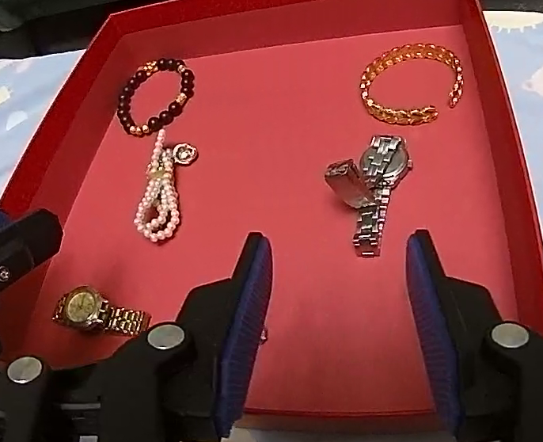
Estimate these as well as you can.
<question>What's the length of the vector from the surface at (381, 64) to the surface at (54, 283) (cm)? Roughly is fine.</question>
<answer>~22 cm</answer>
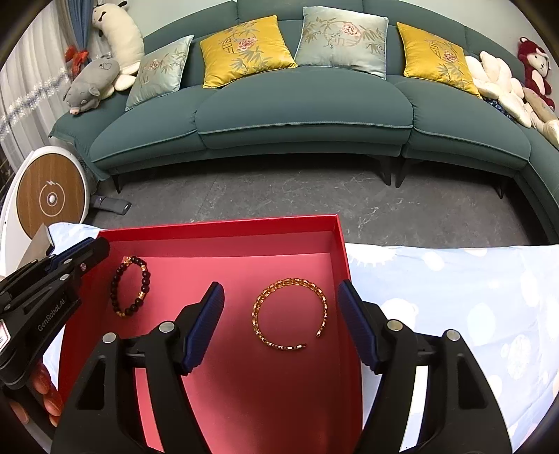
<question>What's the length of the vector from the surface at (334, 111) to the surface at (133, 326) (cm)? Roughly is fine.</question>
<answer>~64 cm</answer>
